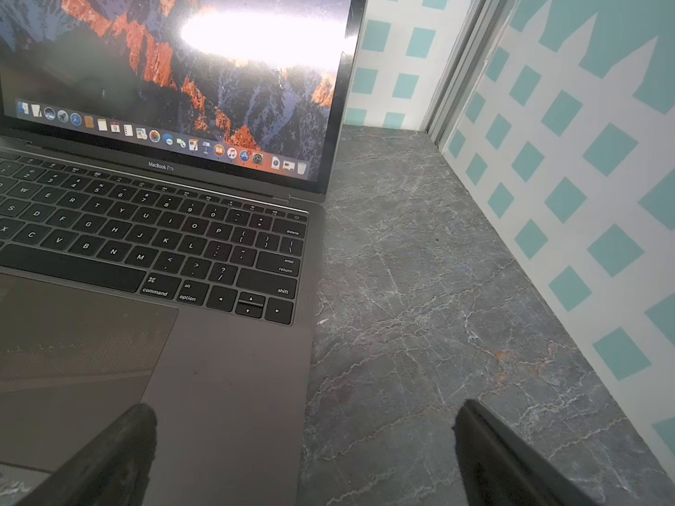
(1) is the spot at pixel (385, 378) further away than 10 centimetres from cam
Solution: Yes.
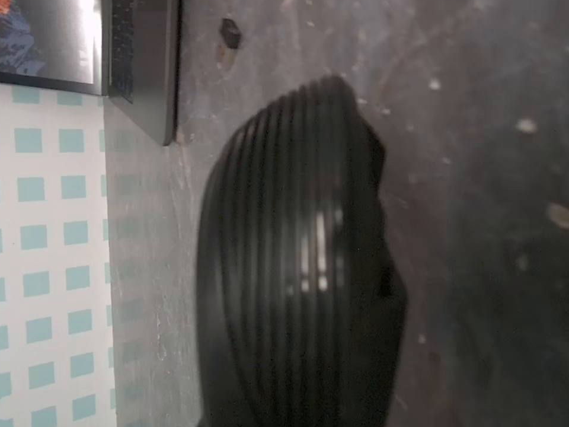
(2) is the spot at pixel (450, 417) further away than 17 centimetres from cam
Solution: No.
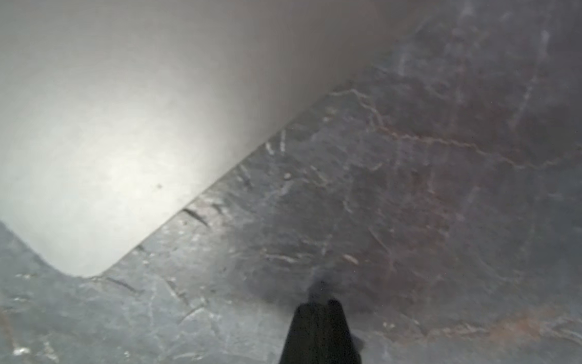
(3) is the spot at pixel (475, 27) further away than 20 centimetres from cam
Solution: No.
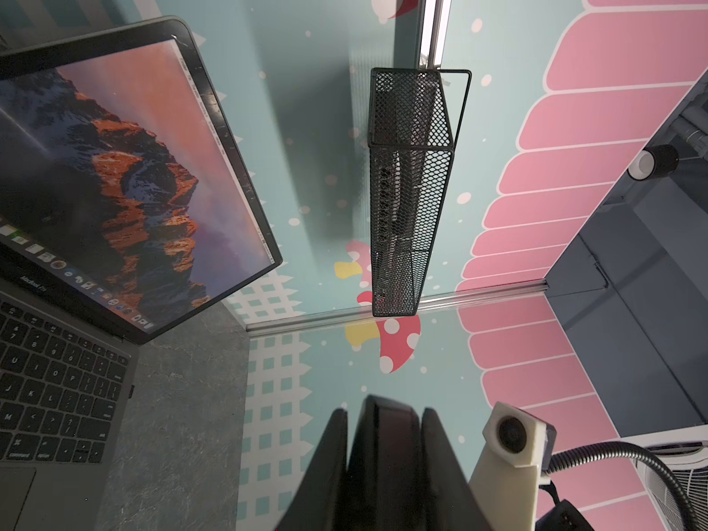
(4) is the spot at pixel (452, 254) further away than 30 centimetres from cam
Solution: Yes.
